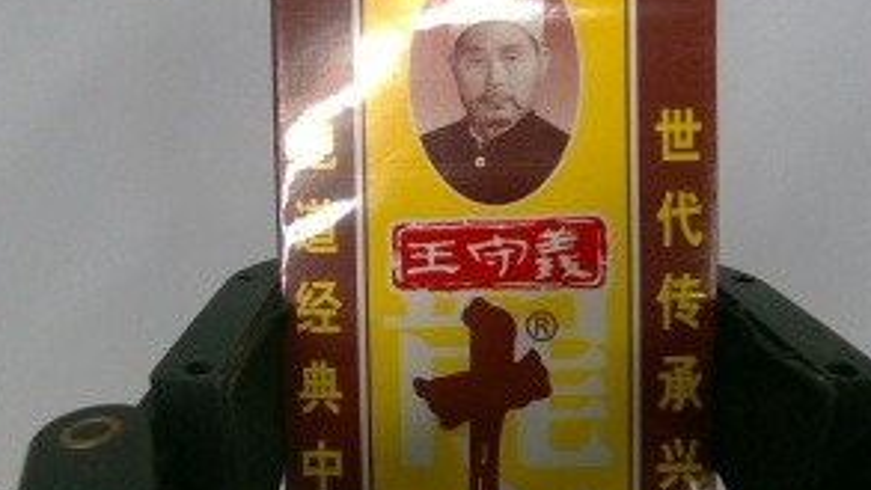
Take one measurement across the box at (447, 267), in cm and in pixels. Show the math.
True span ~ 5.2 cm
Edges: (283, 267), (714, 267)
Span in pixels = 714 - 283 = 431 px
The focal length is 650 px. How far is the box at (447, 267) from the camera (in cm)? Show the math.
Distance from the camera = focal length * true span / span in pixels = 650 * 5.2 / 431 = 7.8 cm
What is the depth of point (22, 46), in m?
0.146
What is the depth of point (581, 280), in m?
0.078
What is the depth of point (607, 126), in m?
0.077
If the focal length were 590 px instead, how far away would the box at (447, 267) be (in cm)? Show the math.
Distance from the camera = focal length * true span / span in pixels = 590 * 5.2 / 431 = 7.1 cm
